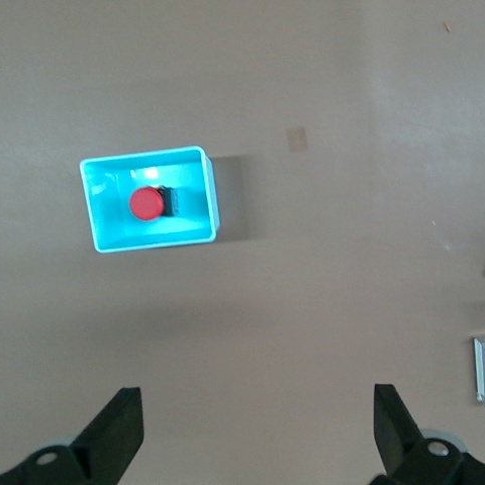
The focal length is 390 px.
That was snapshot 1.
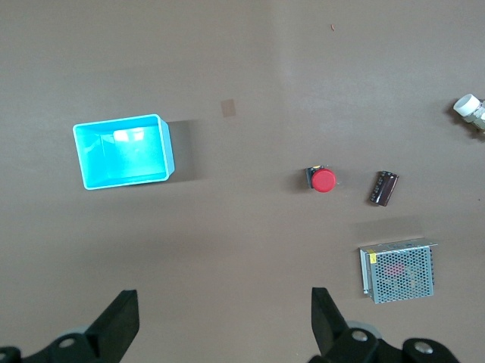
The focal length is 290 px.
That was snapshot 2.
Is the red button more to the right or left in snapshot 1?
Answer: Left.
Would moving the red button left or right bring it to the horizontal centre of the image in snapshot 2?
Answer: Left.
